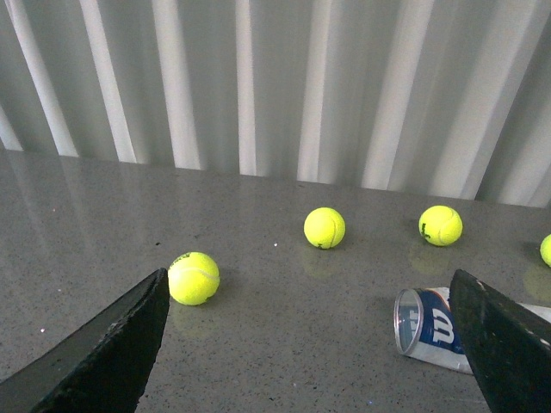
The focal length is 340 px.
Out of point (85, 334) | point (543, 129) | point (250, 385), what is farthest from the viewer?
point (543, 129)

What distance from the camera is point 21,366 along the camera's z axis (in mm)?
362

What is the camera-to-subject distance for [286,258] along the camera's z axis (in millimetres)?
542

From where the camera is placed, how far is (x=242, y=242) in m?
0.573

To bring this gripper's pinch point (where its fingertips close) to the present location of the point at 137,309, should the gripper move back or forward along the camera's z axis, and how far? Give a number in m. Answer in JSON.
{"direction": "back", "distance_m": 0.022}

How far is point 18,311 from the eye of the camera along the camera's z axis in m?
0.422

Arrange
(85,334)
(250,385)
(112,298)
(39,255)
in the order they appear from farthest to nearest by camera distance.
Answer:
(39,255) > (112,298) > (250,385) > (85,334)

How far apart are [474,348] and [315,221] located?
453 mm

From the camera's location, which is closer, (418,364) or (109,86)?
(418,364)

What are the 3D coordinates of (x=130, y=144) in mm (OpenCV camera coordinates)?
(-330, -154, 782)

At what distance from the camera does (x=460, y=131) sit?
67.7 centimetres

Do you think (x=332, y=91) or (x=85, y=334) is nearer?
(x=85, y=334)

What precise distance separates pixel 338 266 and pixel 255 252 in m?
0.133

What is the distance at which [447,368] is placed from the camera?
0.390 m

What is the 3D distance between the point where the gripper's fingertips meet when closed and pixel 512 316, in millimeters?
51

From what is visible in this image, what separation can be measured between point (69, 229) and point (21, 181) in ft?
0.800

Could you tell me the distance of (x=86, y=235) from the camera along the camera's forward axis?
563 millimetres

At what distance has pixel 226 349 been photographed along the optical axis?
394 mm

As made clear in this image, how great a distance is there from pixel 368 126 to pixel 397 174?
12.2 centimetres

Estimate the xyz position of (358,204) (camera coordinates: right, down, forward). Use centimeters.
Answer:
(17.2, -1.5, 70.7)

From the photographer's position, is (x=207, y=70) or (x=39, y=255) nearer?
(x=39, y=255)

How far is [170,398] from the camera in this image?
341 millimetres

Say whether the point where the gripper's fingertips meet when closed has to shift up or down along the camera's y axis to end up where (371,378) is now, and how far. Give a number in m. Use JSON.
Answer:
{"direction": "down", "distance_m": 0.161}

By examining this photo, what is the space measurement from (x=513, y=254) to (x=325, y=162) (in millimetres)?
383

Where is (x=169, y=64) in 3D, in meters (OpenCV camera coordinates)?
(-0.206, -0.287, 0.665)

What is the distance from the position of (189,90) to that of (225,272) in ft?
1.303

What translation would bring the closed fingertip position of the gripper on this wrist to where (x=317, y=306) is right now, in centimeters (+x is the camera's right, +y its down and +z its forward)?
(4.8, 10.6, 35.8)
